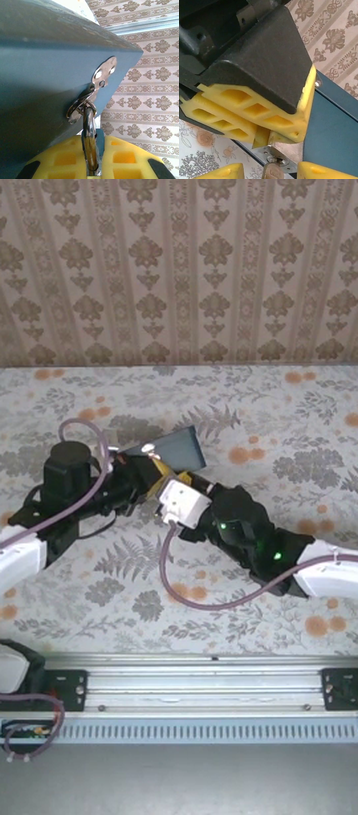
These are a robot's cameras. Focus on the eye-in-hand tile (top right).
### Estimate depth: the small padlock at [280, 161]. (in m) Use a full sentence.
The distance from the camera to the small padlock at [280, 161] is 0.101 metres.

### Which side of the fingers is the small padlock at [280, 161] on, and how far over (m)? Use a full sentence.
I need to move sideways to line up with the small padlock at [280, 161], and the move is 0.005 metres to the right.

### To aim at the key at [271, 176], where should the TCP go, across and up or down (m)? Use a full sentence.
The gripper is lined up with the key at [271, 176] once it moves 0.000 metres to the right and 0.003 metres down.

